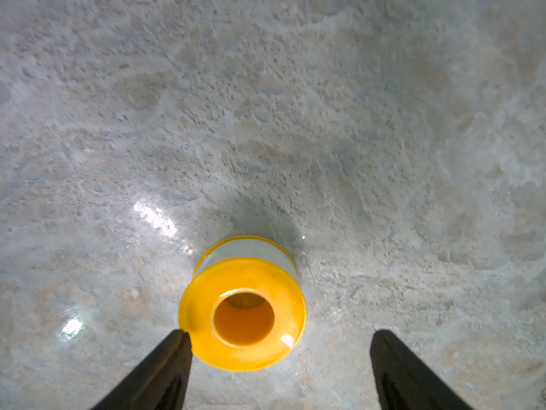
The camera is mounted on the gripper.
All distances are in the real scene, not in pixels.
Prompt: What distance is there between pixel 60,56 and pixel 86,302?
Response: I'd say 11.3 cm.

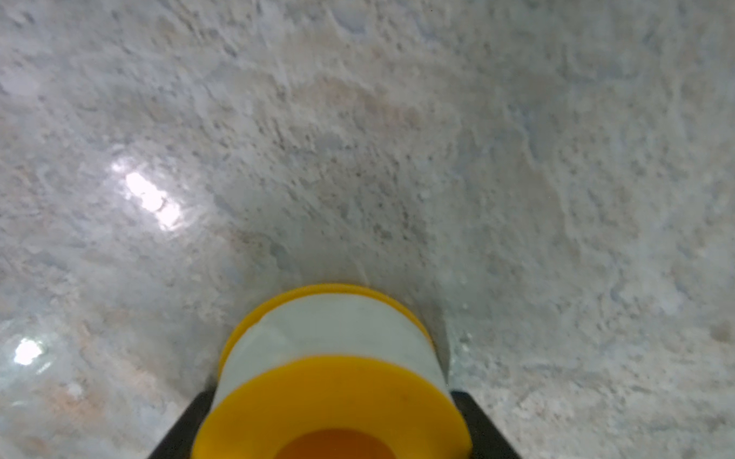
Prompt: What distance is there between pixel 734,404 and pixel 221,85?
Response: I'd say 16.7 cm.

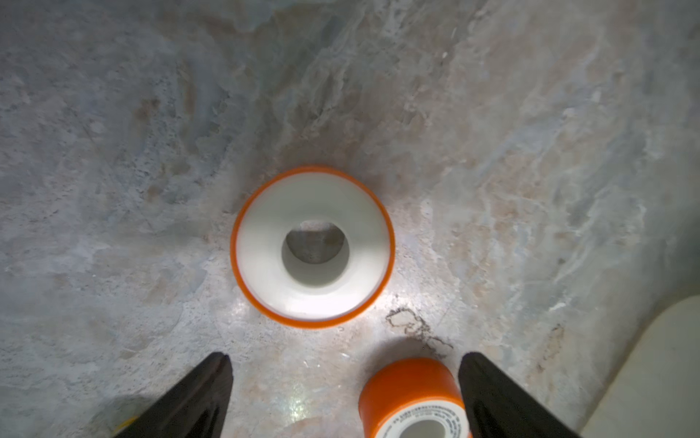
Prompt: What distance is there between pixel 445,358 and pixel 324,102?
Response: I'd say 17.7 cm.

